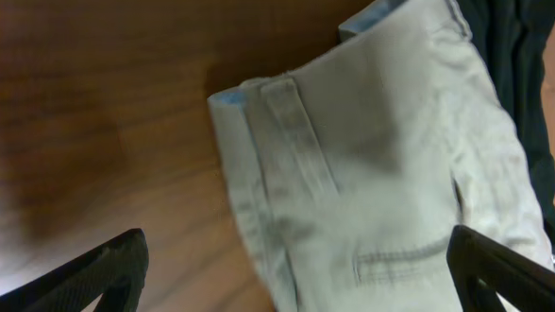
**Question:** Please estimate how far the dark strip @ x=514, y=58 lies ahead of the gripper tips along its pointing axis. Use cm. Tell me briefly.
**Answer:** The axial distance from the jaws to the dark strip @ x=514, y=58 is 20.2 centimeters.

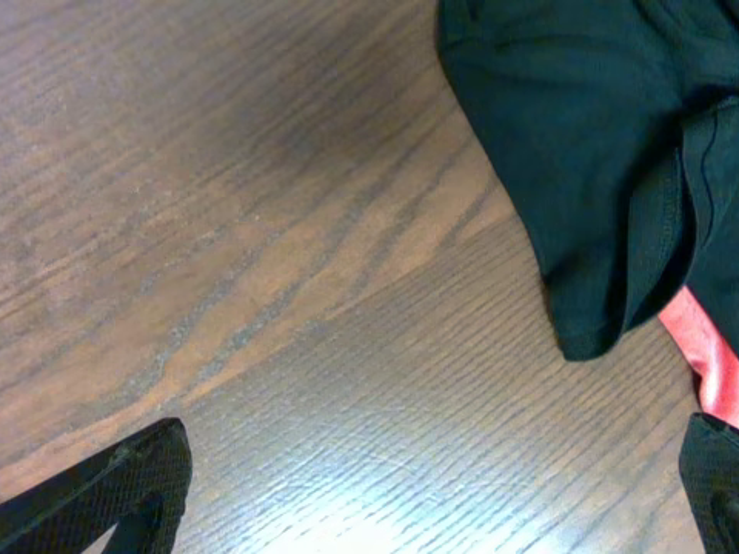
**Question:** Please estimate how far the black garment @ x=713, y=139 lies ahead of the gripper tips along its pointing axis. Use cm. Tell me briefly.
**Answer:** The axial distance from the jaws to the black garment @ x=713, y=139 is 17.1 centimeters.

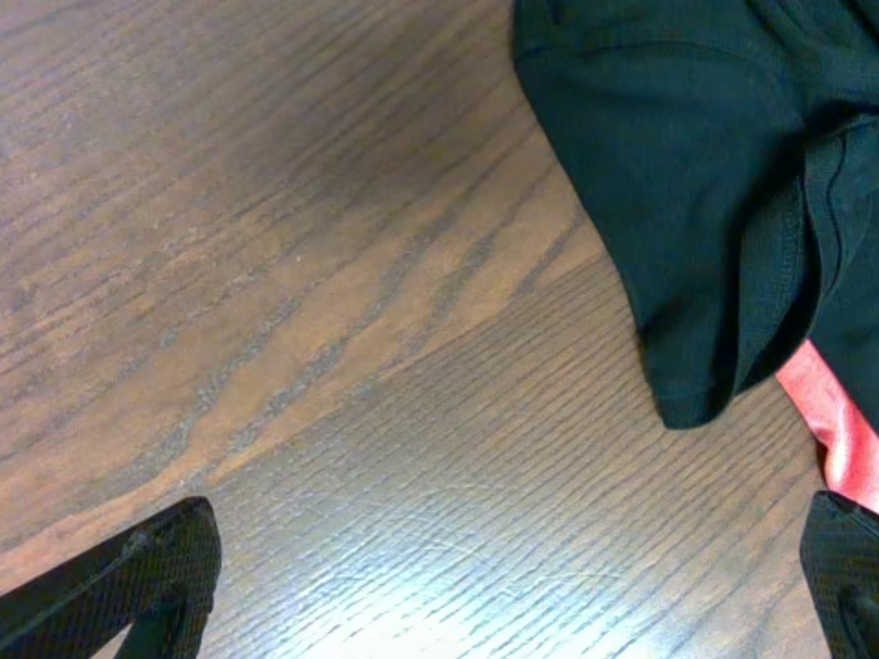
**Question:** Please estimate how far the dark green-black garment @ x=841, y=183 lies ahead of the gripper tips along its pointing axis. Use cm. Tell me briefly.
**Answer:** The axial distance from the jaws to the dark green-black garment @ x=841, y=183 is 16.9 centimeters.

